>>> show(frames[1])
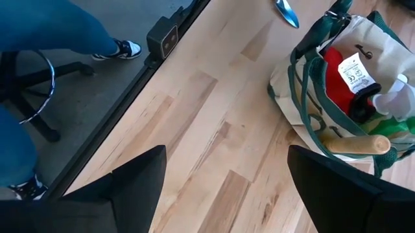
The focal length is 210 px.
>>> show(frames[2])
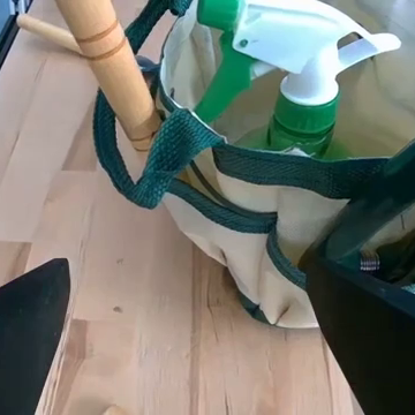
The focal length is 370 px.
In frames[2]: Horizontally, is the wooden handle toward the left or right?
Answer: left
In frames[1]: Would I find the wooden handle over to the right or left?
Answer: right
